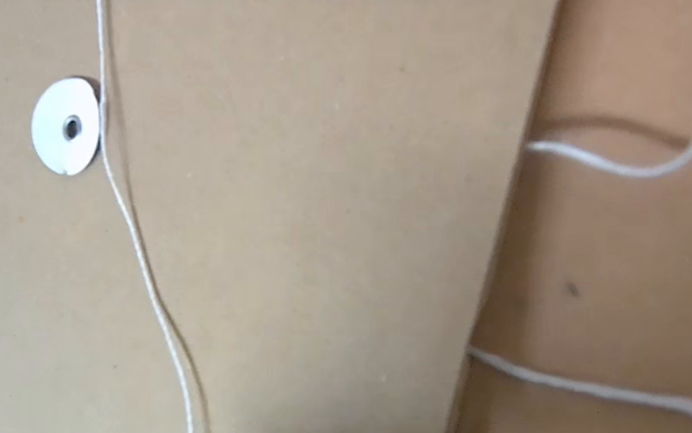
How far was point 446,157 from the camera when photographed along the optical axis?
10.3 centimetres

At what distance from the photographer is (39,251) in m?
0.155

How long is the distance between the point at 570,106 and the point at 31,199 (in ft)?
0.466

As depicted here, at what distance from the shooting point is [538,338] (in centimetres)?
9.2

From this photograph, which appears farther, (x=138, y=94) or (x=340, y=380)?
(x=138, y=94)

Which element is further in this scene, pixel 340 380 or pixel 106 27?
pixel 106 27

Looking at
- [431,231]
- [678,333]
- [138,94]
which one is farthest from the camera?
[138,94]

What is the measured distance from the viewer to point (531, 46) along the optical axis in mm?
98

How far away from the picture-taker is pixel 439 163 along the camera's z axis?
104 mm

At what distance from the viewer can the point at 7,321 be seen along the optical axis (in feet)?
0.516

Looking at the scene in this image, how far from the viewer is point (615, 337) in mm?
87

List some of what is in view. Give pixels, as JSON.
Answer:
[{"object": "loose white string", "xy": [172, 339]}]

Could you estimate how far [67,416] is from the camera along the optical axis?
0.464ft

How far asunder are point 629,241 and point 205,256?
0.269 feet

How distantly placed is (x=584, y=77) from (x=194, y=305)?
0.284ft

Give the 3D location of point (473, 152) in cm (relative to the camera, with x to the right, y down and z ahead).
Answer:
(2.1, -1.0, 10.1)

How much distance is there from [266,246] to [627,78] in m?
0.069

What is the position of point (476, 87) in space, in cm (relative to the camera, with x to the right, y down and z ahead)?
(2.2, -2.0, 10.2)
